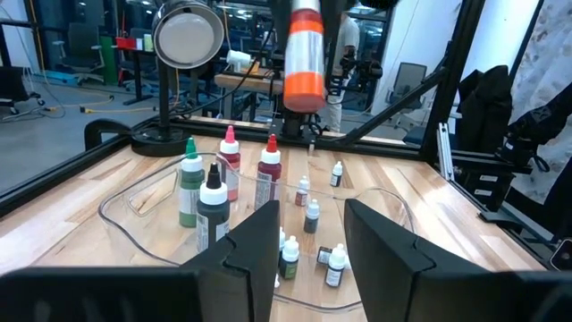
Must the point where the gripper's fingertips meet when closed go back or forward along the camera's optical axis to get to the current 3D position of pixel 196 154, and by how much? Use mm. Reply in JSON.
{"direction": "forward", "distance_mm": 263}

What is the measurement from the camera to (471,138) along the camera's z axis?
2.132 metres

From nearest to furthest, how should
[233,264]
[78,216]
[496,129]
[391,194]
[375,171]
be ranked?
[233,264] → [78,216] → [391,194] → [375,171] → [496,129]

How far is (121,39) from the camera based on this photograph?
12.287 feet

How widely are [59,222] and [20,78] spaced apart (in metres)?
4.041

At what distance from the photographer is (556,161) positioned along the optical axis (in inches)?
96.69

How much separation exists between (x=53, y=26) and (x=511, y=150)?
5.147 meters

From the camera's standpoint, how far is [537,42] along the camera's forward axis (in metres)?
2.761

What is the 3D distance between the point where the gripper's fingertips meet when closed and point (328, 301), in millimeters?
232

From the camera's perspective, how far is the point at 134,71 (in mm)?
4031

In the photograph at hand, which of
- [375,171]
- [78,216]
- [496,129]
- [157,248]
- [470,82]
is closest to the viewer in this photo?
[157,248]

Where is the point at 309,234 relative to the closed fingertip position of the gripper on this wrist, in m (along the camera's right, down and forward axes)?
(0.020, 0.081, 0.303)

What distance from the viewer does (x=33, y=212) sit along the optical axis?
382 mm

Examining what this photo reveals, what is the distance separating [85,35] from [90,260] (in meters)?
4.818

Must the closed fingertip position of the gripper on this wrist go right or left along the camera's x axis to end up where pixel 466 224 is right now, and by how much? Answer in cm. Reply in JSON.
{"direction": "right", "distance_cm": 29.7}

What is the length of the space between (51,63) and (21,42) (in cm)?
40.5

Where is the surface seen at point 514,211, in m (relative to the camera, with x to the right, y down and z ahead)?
(2.193, 0.460, 2.777)

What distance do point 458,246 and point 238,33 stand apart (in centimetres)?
320.4

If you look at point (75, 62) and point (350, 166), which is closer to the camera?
point (350, 166)

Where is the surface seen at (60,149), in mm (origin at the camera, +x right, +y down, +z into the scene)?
(-1970, -124, 2471)

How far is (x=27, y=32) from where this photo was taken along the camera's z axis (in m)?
3.658

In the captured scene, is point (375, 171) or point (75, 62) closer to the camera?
point (375, 171)

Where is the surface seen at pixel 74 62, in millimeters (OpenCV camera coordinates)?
(-2996, -1428, 4009)

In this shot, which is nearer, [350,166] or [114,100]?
[350,166]

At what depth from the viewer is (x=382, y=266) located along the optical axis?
7.4 centimetres

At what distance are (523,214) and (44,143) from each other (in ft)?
14.640

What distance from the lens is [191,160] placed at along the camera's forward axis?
36.6 cm
